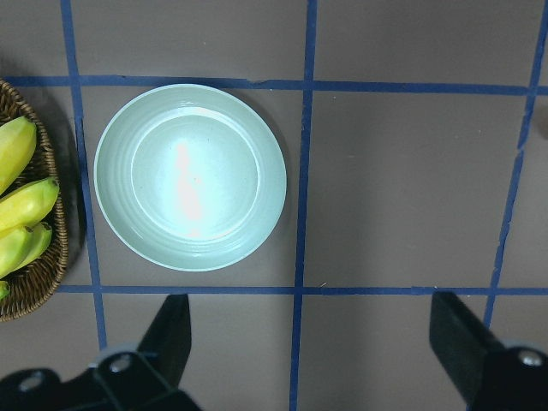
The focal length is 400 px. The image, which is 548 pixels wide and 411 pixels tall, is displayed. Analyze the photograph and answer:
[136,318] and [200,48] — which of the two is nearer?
[200,48]

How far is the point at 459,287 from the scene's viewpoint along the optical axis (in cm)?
48.4

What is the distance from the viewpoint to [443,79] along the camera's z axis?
16.29 inches

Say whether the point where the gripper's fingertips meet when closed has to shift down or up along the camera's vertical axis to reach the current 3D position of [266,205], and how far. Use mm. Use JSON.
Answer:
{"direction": "up", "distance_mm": 37}

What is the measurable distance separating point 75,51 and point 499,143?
452 mm

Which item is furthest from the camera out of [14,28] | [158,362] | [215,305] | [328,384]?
[328,384]

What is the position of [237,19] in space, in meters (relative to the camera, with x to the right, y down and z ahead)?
(-0.042, -0.181, 0.392)

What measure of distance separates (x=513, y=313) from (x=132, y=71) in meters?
0.525

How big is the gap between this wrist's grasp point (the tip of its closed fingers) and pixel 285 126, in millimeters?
290

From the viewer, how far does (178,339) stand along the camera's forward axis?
0.424ft

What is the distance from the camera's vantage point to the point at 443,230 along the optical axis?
0.463 m

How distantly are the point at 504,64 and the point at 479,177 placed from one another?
0.120m

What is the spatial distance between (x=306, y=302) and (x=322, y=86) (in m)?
0.251

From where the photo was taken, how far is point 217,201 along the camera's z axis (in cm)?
43.6

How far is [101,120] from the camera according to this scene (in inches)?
16.35

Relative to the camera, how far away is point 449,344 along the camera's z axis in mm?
128

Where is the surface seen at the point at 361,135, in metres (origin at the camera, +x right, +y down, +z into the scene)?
(0.086, -0.073, 0.428)

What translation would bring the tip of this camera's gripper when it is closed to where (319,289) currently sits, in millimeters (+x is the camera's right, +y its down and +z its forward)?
(35, 64, 320)

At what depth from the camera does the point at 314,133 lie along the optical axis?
16.76 inches

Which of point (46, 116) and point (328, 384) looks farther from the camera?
point (328, 384)

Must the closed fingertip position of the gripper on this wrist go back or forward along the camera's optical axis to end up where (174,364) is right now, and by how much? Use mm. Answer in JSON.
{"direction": "back", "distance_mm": 36}

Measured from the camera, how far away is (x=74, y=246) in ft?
1.487

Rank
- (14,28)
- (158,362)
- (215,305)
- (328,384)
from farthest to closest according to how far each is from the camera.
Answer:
(328,384) > (215,305) > (14,28) > (158,362)

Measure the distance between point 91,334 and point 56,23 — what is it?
0.349 metres

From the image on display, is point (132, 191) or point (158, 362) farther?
point (132, 191)

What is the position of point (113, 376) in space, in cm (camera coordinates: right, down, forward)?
(-4.0, 4.1, 9.4)

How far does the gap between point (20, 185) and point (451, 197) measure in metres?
0.459
